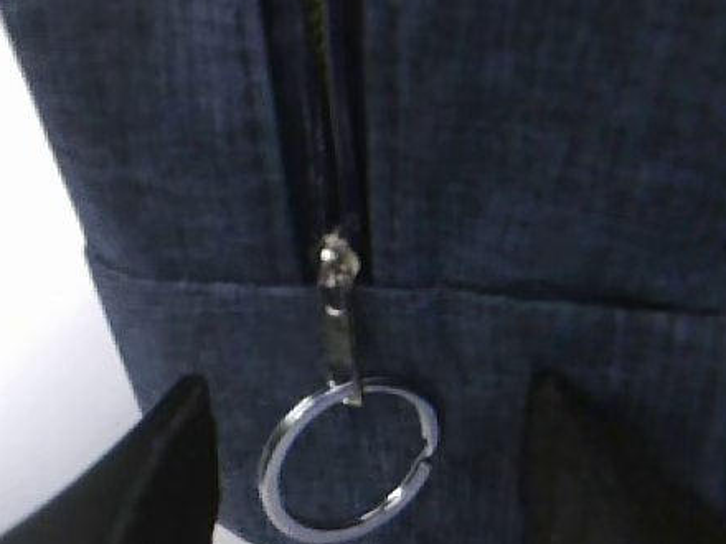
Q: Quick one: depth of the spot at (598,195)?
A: 9.3cm
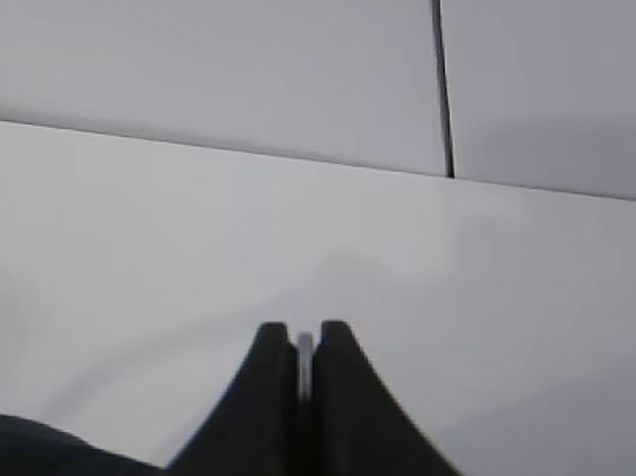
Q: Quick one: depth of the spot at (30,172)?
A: 49.9cm
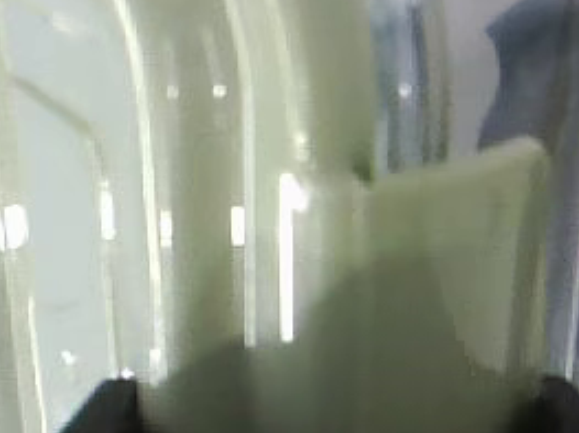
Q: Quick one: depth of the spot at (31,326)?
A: 15.5cm
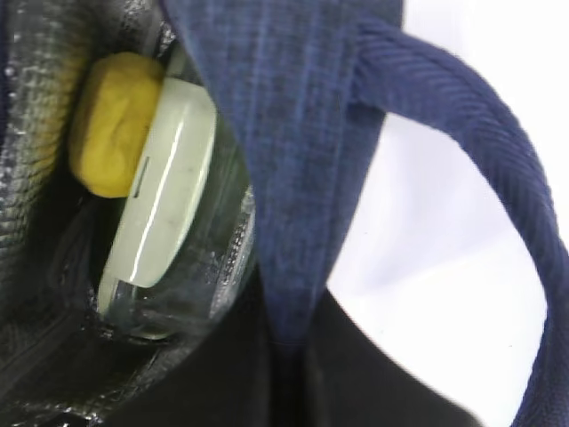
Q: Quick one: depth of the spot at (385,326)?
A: 30.1cm
